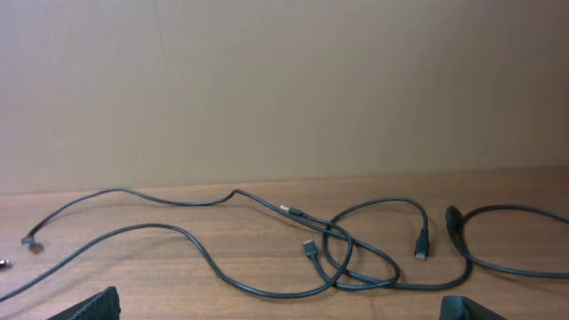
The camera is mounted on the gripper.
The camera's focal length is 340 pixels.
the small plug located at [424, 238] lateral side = Right.
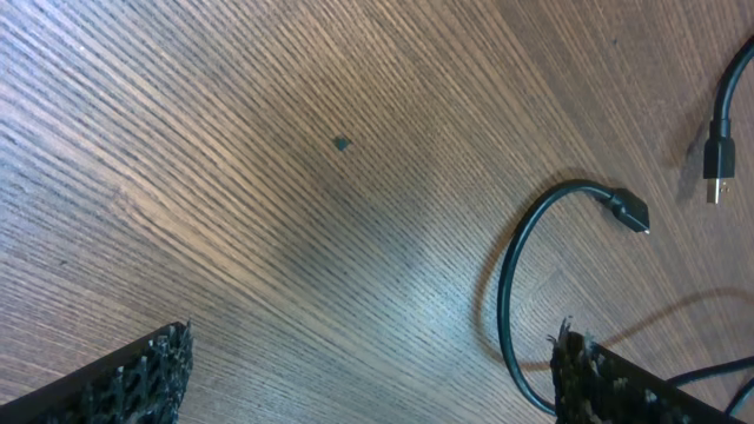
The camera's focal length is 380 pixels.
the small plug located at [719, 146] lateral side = Right.
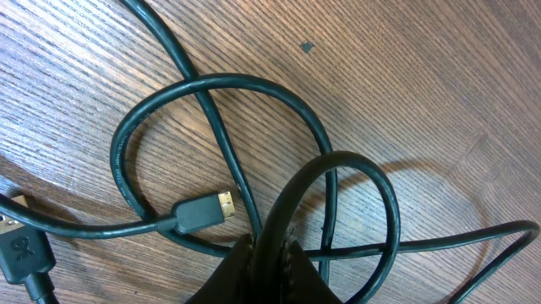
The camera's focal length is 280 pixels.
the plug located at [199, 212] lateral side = Left.
